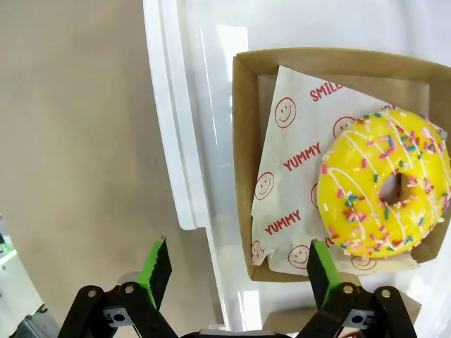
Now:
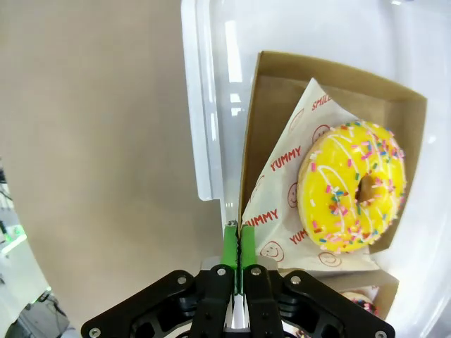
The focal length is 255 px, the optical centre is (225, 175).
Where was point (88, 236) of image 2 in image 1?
[72, 256]
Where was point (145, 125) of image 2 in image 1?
[119, 139]
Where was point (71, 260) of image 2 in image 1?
[59, 278]
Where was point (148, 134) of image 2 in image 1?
[122, 149]
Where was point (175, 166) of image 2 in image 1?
[153, 185]
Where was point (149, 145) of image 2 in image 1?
[124, 161]
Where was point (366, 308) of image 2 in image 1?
hidden
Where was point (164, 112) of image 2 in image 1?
[138, 123]
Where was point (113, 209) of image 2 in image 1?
[93, 230]
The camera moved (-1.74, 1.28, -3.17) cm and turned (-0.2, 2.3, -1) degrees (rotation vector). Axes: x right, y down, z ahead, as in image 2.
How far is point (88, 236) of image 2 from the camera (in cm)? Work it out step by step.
Match in image 1: (72, 256)
Lens distortion: too large to triangulate
Depth by eye ≈ 24.6 cm
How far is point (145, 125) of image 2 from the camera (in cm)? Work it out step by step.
Match in image 1: (119, 139)
Lens distortion: too large to triangulate
Depth by eye ≈ 20.1 cm
